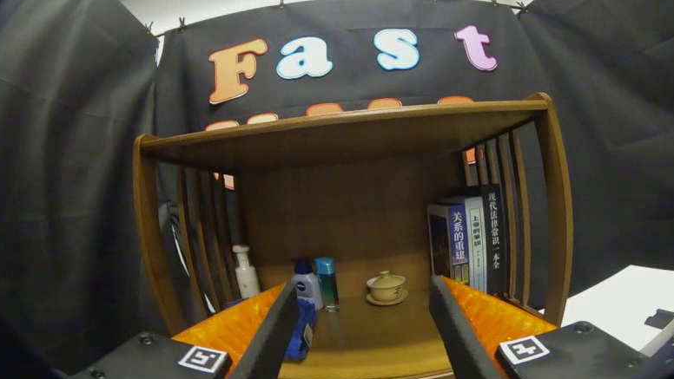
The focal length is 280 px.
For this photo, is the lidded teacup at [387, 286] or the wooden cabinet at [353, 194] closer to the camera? the lidded teacup
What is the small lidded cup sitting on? The lidded cup is on a saucer on the wooden shelf.
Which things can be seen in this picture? There is a wooden shelf with bottles, a blue package, a lidded cup on a saucer and some books, with paper letters on a dark cloth behind it and two gripper fingers in front.
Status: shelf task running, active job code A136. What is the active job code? A136
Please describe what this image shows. A gripper with orange pads faces a wooden shelf holding bottles, a lidded cup and upright books, in front of a dark cloth backdrop with colourful letters spelling "Fast".
